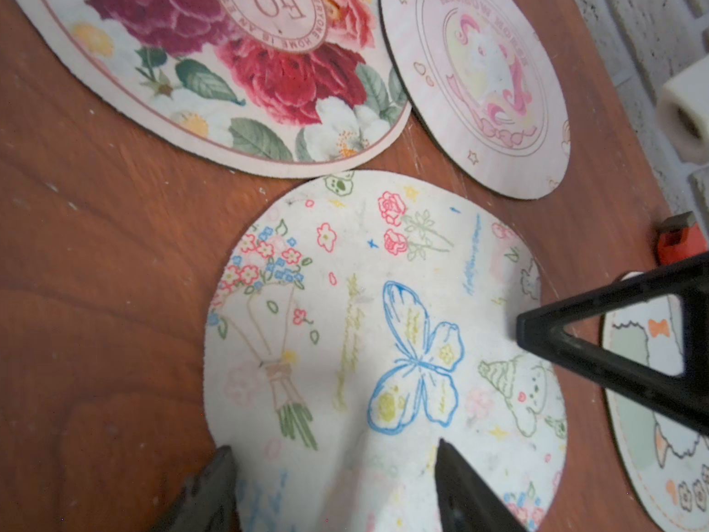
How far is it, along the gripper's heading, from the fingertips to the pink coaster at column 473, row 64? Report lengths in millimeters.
179 mm ahead.
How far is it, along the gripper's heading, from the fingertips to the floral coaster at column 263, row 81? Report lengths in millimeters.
90 mm ahead.
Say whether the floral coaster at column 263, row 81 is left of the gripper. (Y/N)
Y
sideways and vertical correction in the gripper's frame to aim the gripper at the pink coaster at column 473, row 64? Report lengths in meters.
The alignment correction needed for the pink coaster at column 473, row 64 in the gripper's own frame is 0.090 m to the right and 0.114 m up.
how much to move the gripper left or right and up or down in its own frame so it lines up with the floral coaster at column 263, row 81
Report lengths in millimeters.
Go 32 mm to the left and 99 mm up.
